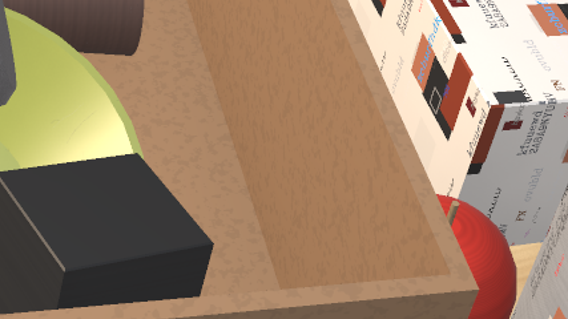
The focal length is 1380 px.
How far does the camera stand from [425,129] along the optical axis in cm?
52.3

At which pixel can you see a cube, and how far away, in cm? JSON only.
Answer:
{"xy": [87, 238], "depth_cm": 38.4}

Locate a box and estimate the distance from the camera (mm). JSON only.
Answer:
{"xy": [480, 52], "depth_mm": 492}

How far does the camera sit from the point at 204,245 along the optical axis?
1.295ft

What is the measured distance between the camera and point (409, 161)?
37.7cm

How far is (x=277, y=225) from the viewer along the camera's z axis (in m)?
0.493

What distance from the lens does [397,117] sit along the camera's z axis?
390 millimetres

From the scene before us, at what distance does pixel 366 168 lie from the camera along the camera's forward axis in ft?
1.322
